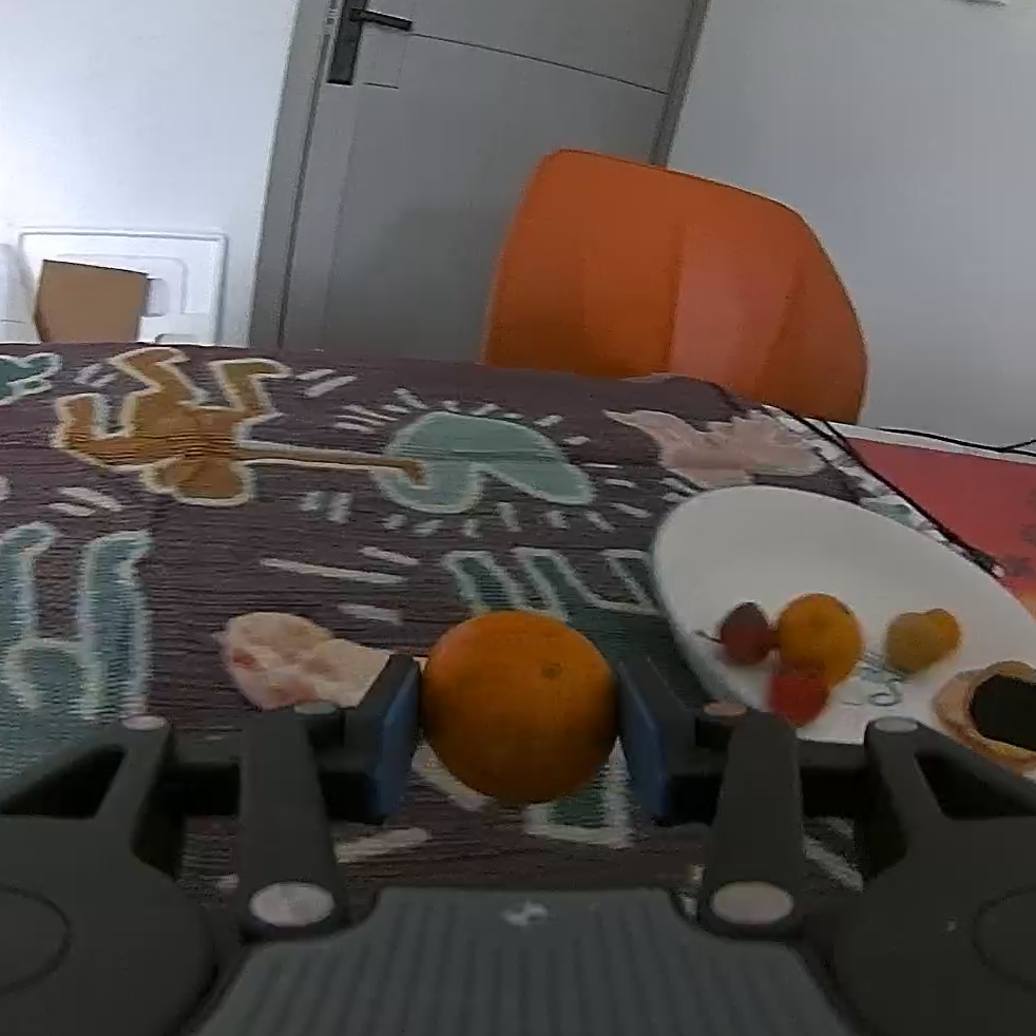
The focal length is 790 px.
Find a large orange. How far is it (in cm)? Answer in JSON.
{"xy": [518, 695], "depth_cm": 12.3}
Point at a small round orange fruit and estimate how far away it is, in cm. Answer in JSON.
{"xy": [817, 629], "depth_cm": 28.5}
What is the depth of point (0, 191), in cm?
127.9
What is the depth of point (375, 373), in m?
0.49
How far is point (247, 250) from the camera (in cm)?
153.2
